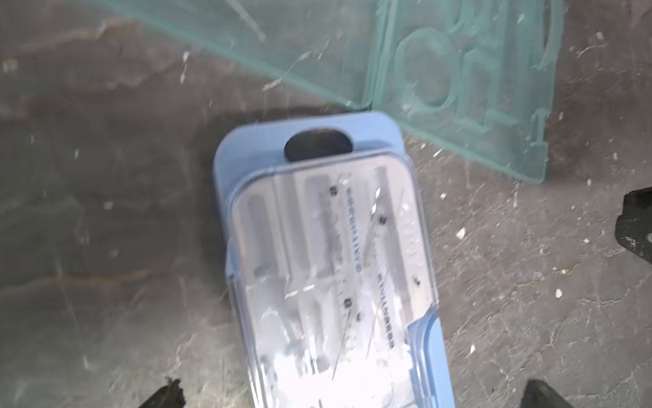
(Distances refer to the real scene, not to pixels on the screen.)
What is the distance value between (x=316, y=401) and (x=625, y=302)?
12.22 inches

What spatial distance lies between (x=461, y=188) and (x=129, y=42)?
197 millimetres

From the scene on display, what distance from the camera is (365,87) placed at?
0.211 meters

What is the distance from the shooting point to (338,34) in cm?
20.6

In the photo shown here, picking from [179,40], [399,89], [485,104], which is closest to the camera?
[179,40]

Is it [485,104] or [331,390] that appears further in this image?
[485,104]

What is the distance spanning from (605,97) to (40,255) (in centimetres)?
41.5

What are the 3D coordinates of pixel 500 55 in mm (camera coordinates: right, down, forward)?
(128, -101, 259)

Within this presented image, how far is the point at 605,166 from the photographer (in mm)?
312

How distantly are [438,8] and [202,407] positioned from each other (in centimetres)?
25.1

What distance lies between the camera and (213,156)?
0.176 meters

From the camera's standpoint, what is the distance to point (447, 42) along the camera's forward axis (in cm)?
23.8

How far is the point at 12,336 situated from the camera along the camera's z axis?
0.145 meters

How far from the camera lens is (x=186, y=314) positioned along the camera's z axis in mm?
169

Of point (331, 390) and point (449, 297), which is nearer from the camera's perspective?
point (331, 390)

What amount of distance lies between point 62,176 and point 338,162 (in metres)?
0.113

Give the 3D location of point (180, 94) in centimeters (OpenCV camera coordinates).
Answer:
(-6.5, -4.6, 17.2)

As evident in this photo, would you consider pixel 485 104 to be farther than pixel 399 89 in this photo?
Yes

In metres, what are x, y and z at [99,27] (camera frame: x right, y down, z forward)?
(-0.094, -0.069, 0.160)

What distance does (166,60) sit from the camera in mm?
170

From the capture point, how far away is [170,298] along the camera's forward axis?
166mm

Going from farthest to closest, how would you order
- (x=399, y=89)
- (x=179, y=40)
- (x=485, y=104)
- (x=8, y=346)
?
1. (x=485, y=104)
2. (x=399, y=89)
3. (x=179, y=40)
4. (x=8, y=346)

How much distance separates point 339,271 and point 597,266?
0.258 meters
